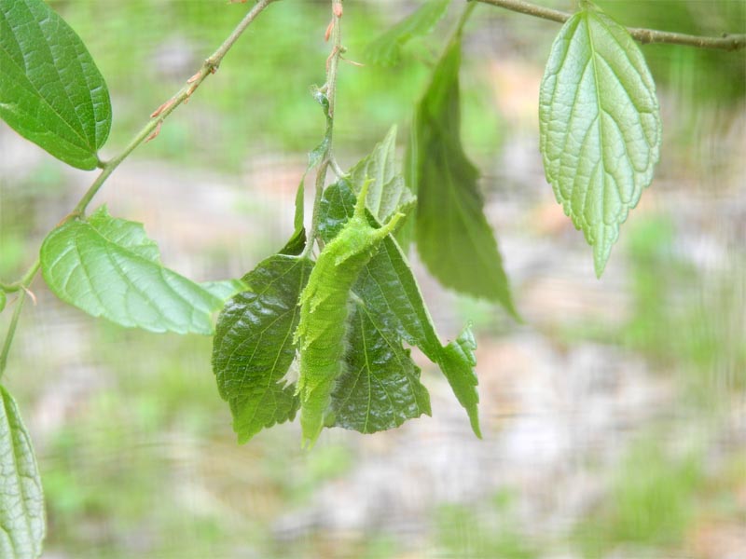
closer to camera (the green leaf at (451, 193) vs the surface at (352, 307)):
The surface at (352, 307).
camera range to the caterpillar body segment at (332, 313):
161 mm.
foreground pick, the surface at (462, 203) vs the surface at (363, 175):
The surface at (363, 175).
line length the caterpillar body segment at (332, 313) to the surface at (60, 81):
45 mm.
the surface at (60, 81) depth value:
165 mm.
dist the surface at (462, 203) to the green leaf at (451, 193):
3 mm.
